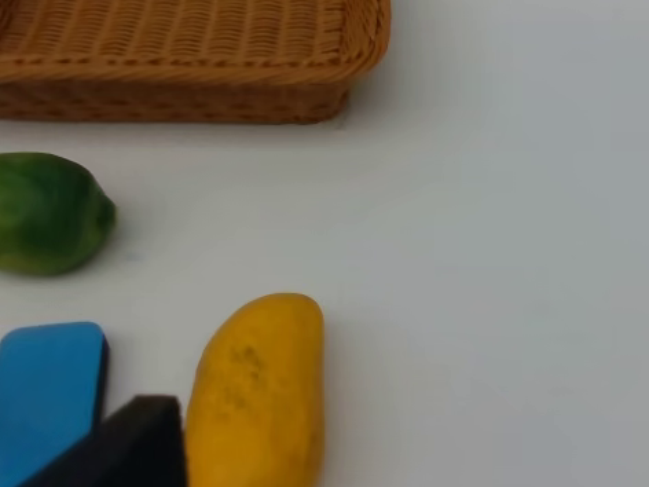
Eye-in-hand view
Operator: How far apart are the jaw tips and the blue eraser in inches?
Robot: The gap is 13.4 inches.
